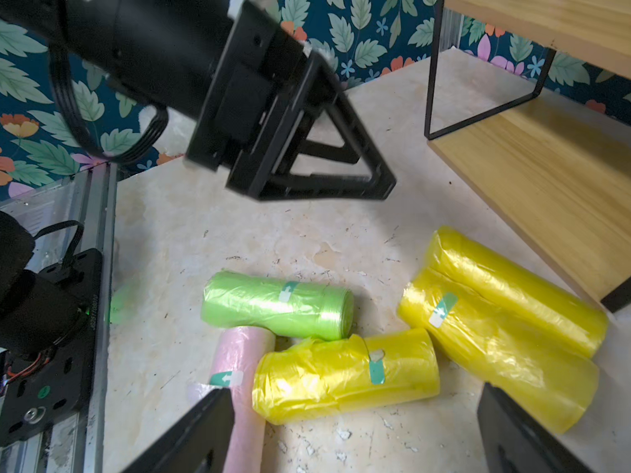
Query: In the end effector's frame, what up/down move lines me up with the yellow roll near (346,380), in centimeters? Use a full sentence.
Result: The up/down move of the end effector in its own frame that lines it up with the yellow roll near (346,380) is 9 centimeters down.
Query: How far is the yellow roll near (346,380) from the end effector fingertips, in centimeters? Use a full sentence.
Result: From the fingertips, the distance to the yellow roll near (346,380) comes to 12 centimeters.
